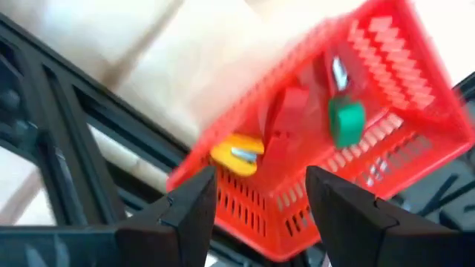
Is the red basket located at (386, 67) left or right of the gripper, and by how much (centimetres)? Right by 8.1 cm.
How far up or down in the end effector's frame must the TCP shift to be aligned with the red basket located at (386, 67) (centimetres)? Up by 4.5 cm.
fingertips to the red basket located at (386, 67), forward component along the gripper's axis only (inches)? 2.3 in.
